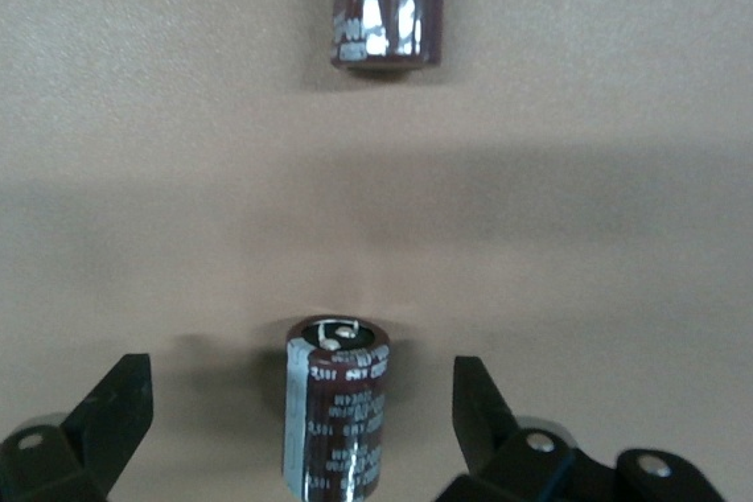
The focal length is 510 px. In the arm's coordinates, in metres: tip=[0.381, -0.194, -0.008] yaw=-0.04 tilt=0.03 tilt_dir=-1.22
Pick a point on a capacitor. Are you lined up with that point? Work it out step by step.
Capacitor: pixel (337, 356)
Going straight down, the gripper lands at: (302, 384)
Error right in the image ≈ 0.011 m
Error up in the image ≈ 0.020 m
Image right, in the arm's axes = (cos(yaw), sin(yaw)) = (cos(-0.04), sin(-0.04)) = (0.999, -0.040)
Image up, in the arm's axes = (-sin(yaw), cos(yaw)) = (0.040, 0.999)
Move = error right * image right + error up * image up = 0.011 * (0.999, -0.040) + 0.020 * (0.040, 0.999) = (0.012, 0.020) m
Target = tip + move = (0.381, -0.194) + (0.012, 0.020) = (0.393, -0.174) m
Distance to move = sqrt(0.012^2 + 0.020^2) = 0.023 m
Lined up (within 0.02 m)? 0.023 >= 0.02, so no
